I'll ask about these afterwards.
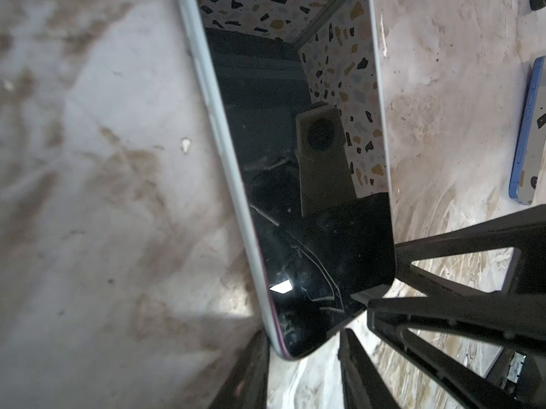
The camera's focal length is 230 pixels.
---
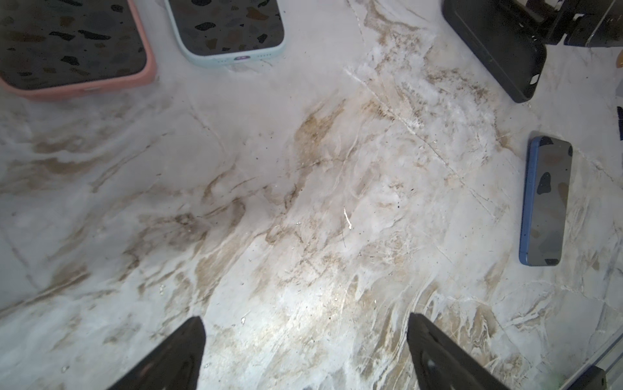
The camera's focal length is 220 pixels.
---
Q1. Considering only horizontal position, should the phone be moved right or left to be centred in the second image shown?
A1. left

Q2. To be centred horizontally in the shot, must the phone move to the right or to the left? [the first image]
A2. left

